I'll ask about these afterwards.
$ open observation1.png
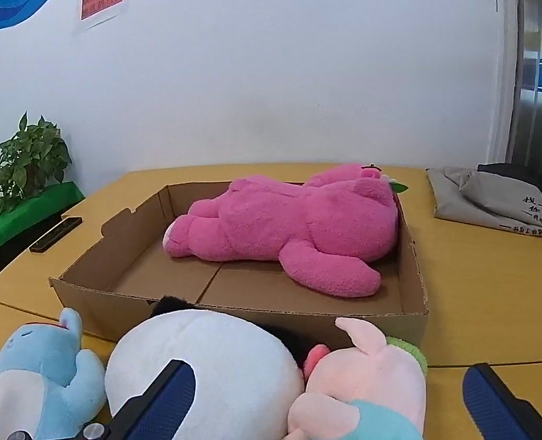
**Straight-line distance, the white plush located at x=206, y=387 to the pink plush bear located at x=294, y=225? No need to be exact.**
Around 290 millimetres

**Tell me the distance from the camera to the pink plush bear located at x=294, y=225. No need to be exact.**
Around 443 millimetres

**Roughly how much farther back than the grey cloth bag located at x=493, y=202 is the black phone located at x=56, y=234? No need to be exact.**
Around 116 millimetres

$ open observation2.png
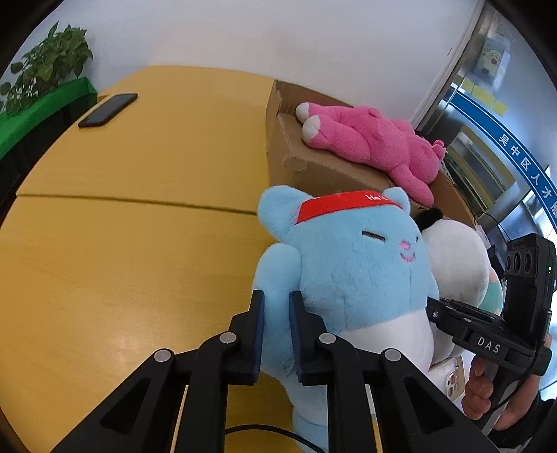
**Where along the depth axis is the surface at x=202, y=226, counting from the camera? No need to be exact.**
Around 217 millimetres

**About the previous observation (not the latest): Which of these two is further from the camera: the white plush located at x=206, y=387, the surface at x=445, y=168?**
The surface at x=445, y=168

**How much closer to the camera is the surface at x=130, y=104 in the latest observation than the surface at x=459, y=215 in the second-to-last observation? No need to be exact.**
261 millimetres

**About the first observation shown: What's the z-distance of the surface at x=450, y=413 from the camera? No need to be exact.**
Around 224 millimetres

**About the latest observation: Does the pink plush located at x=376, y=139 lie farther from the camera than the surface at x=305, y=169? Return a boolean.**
True

